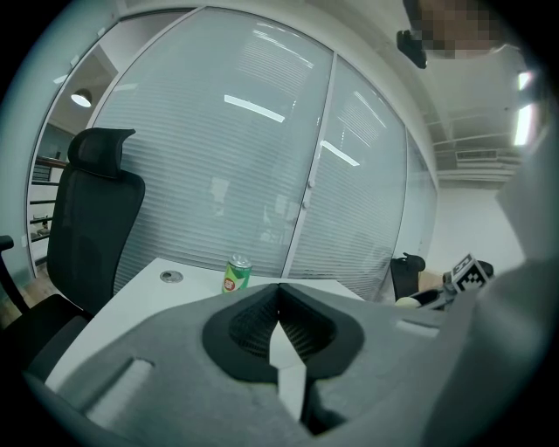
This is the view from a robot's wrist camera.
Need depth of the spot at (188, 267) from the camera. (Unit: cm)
37.4 cm.

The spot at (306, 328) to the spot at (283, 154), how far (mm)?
570 mm.

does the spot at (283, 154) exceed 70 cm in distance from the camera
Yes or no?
No.

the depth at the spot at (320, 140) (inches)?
22.1 in.

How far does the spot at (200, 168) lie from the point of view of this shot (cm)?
41.9 cm.

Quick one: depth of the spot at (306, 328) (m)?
0.066 m.

